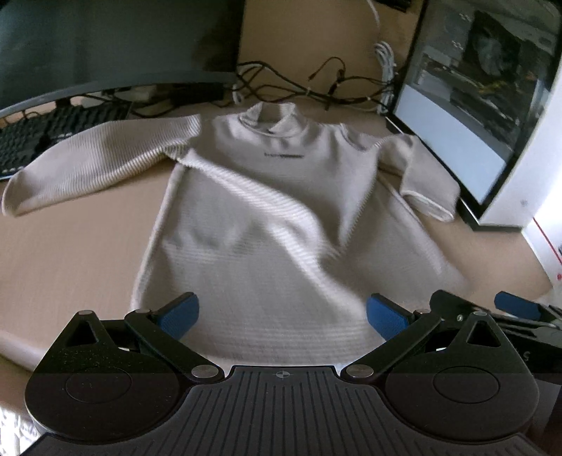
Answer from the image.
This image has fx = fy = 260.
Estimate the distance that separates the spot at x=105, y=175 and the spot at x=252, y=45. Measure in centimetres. about 39.7 cm
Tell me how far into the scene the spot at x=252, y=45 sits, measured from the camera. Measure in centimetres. about 44.7 cm
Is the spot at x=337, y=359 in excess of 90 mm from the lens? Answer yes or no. yes
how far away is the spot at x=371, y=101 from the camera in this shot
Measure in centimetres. about 56.4 cm
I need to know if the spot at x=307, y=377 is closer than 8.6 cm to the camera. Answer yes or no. yes
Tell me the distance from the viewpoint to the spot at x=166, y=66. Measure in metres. about 0.301 m
